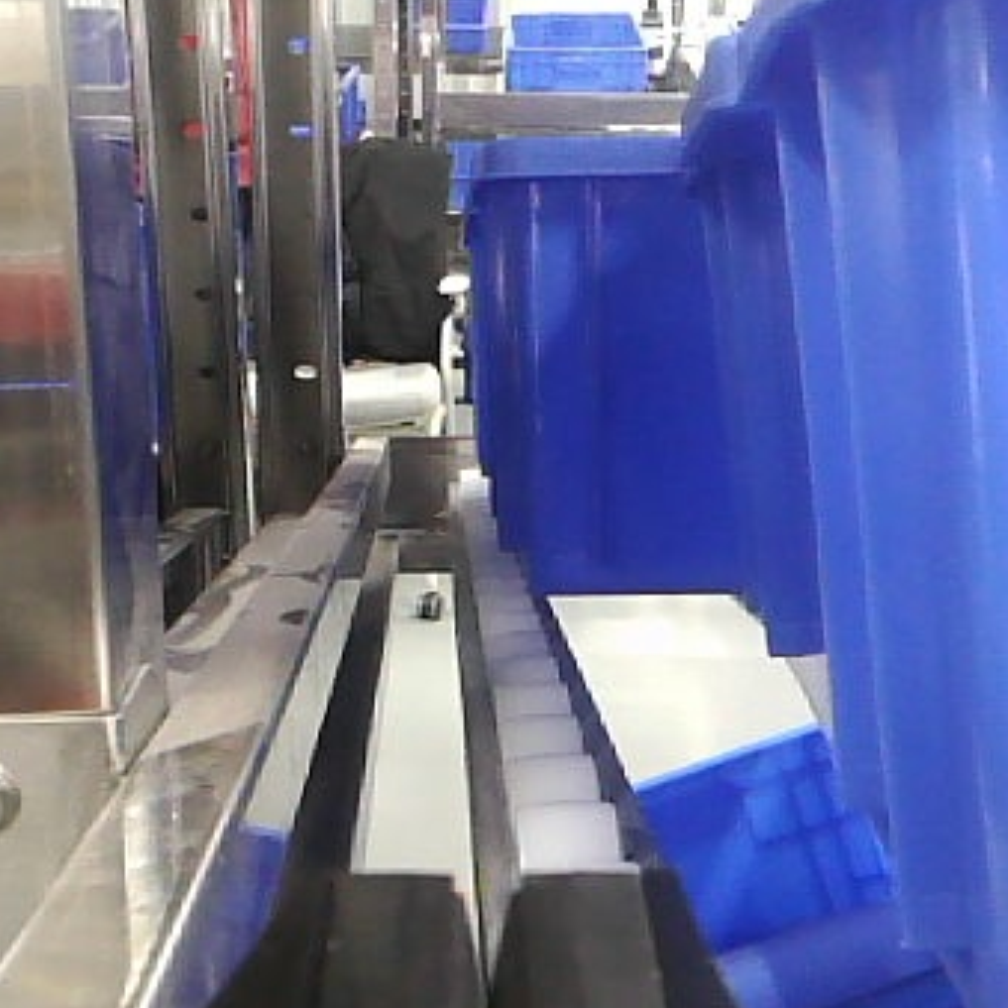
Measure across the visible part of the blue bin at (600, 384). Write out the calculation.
True span ≈ 16.8 cm
Opposite edges: (582, 138), (615, 588)
Apparent span = √((615 − 582)² + (588 − 138)²) = 451 px
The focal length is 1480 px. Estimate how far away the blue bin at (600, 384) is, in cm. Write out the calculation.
Depth = focal length × true span ÷ apparent span = 1480 × 16.8 ÷ 451 = 55.1 cm
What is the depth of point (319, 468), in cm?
87.8
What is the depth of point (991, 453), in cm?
19.4
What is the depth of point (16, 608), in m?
0.26
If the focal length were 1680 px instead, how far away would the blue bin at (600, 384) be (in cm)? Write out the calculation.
Depth = focal length × true span ÷ apparent span = 1680 × 16.8 ÷ 451 = 62.6 cm
